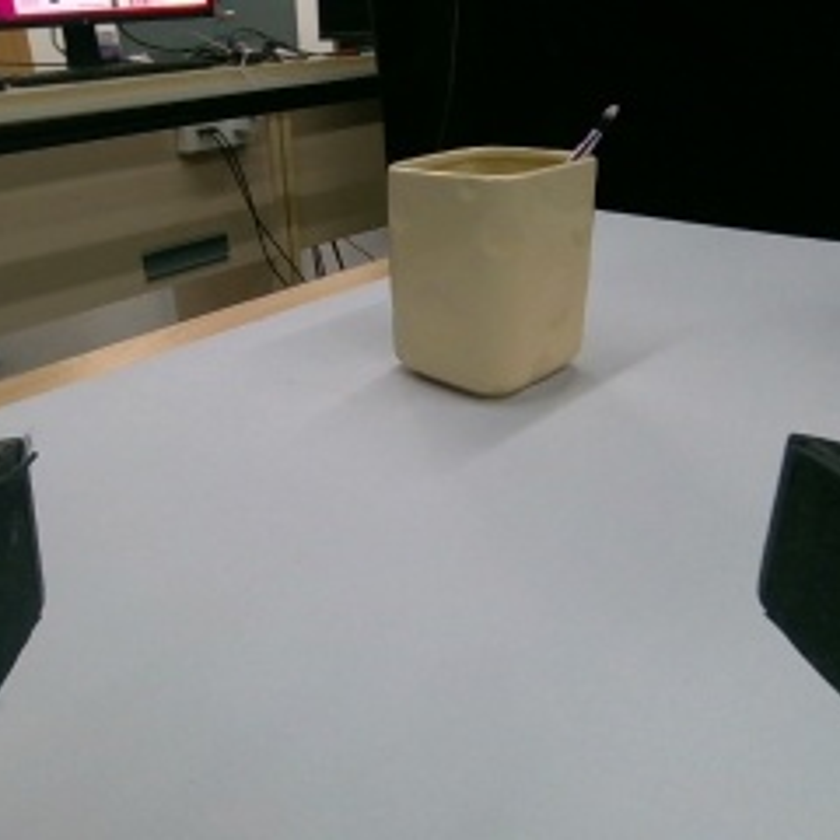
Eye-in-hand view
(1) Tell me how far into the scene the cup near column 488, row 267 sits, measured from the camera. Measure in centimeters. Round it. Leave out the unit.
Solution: 34
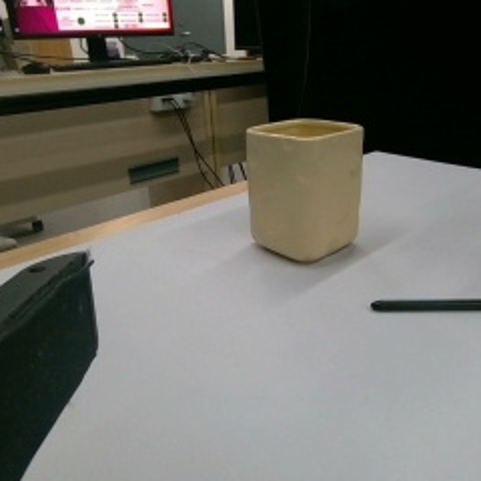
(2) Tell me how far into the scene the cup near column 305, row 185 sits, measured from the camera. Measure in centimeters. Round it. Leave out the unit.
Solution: 34
